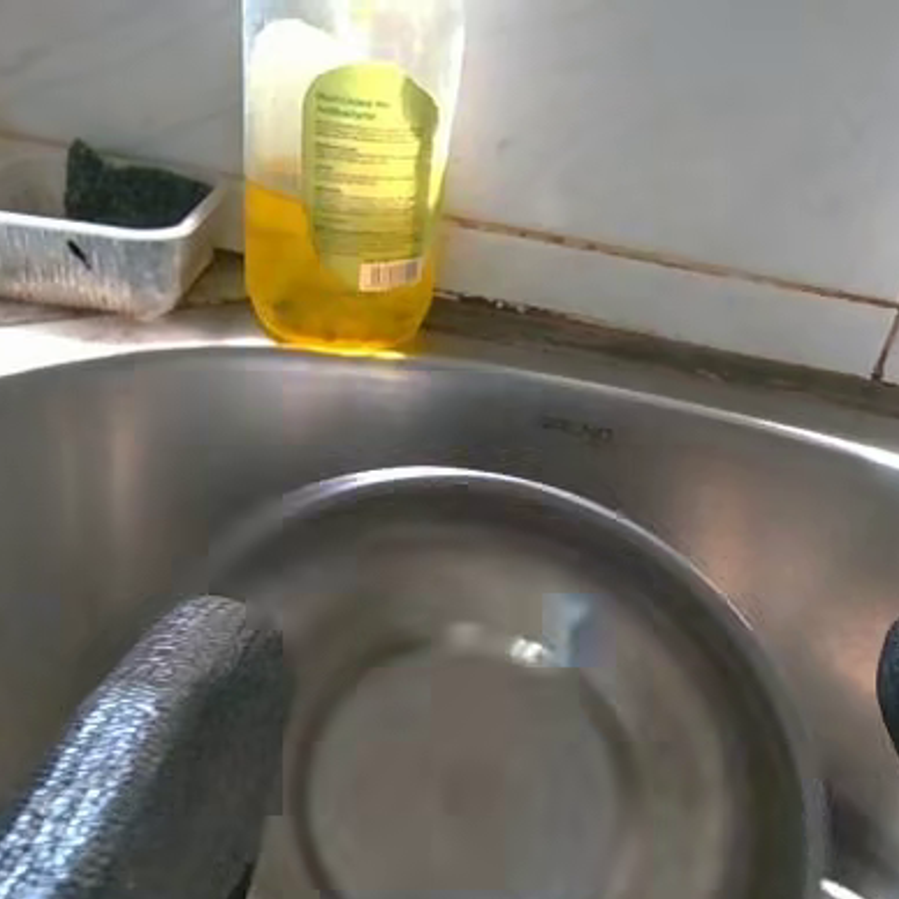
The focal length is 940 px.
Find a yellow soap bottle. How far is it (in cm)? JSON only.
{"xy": [348, 79], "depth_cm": 30.0}
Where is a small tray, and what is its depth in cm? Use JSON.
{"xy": [28, 253], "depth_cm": 33.3}
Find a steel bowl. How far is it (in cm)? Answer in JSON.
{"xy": [538, 879], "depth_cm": 19.2}
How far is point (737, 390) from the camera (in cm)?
37.6
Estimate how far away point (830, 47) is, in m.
0.338
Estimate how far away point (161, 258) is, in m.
0.338
